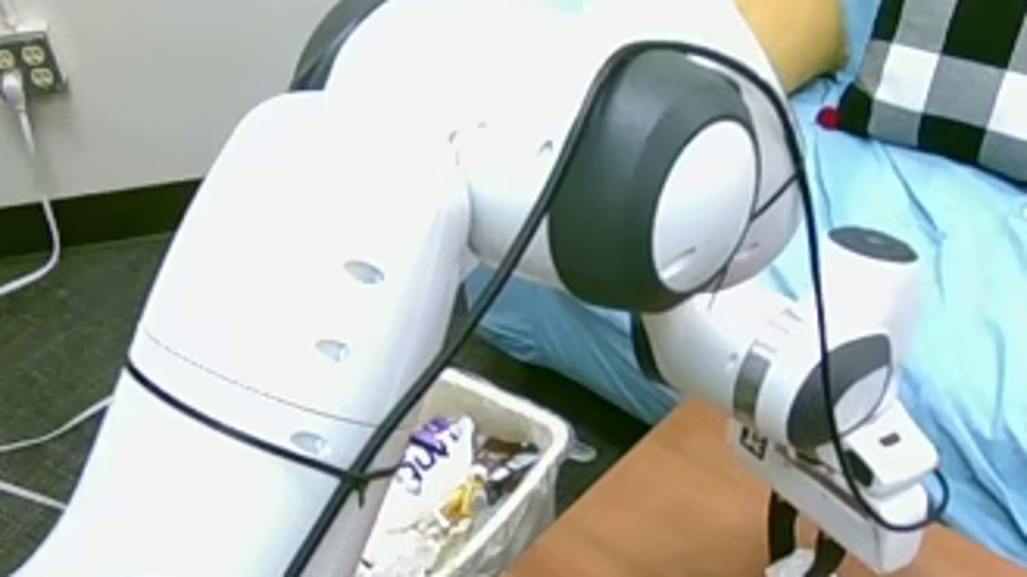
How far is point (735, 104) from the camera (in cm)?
47.5
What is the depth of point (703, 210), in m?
0.466
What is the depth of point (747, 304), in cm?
86.8
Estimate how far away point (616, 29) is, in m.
0.567
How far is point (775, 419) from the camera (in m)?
0.852
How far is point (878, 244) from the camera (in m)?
0.875
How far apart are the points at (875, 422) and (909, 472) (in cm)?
4.7
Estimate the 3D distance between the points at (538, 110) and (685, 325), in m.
0.411
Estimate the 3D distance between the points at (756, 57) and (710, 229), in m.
0.139
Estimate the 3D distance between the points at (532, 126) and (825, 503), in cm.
59.4
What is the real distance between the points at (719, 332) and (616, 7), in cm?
32.0
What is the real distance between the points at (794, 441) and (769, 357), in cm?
6.3
